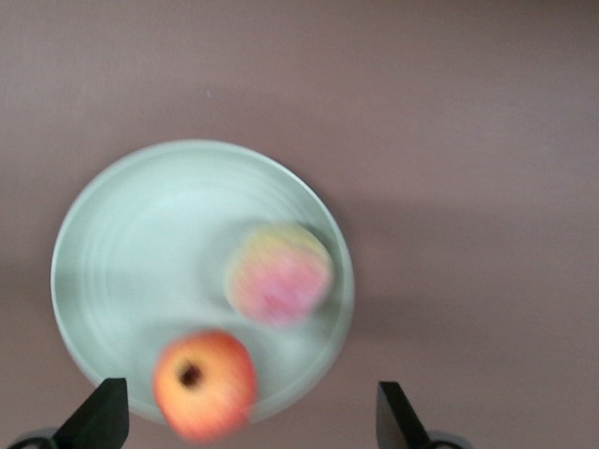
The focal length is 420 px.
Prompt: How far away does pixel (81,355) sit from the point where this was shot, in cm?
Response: Maybe 32.2 centimetres.

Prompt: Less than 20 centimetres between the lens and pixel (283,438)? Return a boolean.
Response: false

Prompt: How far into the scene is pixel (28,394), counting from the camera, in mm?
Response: Looks like 349 millimetres.

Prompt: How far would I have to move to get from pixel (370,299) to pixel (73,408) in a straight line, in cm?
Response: 27.4 centimetres or so.

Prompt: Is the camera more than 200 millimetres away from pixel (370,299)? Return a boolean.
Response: true

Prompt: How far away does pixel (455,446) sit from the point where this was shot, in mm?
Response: Depth: 105 millimetres.

